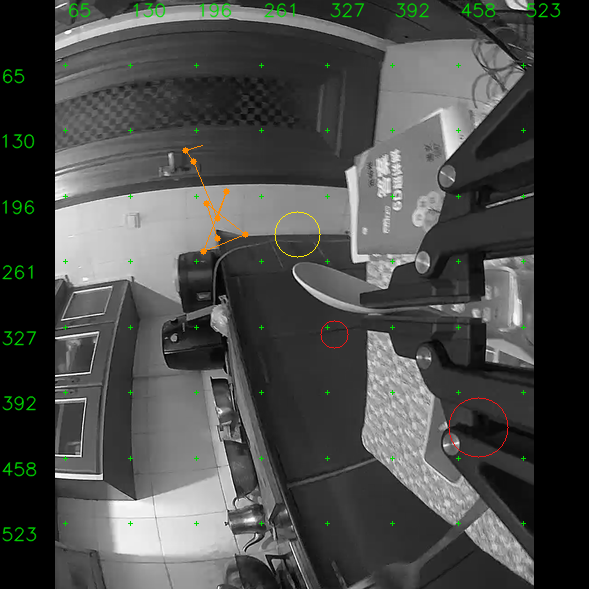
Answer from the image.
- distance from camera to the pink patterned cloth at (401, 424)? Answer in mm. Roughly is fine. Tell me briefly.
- 418 mm, roughly.
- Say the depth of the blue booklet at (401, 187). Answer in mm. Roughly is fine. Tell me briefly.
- Depth: 376 mm.
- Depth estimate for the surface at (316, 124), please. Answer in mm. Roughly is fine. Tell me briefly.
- Looks like 1180 mm.
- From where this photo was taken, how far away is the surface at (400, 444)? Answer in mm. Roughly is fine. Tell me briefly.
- Around 418 mm.
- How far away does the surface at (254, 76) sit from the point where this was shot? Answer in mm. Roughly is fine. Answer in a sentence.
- The camera is 974 mm from the surface at (254, 76).
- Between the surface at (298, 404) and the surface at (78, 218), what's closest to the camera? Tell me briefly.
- The surface at (298, 404), it seems.
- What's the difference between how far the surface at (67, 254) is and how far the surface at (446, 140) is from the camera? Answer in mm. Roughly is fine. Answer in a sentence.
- My estimate is 896 mm.
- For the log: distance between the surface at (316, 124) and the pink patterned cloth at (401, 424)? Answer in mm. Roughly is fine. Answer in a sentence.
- I get 1299 mm.
